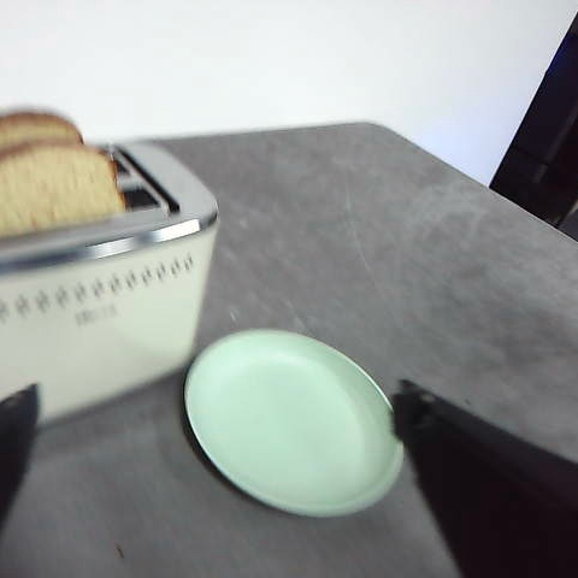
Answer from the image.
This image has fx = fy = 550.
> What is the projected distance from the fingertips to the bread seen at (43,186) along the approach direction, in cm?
around 27.0 cm
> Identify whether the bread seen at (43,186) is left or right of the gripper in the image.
left
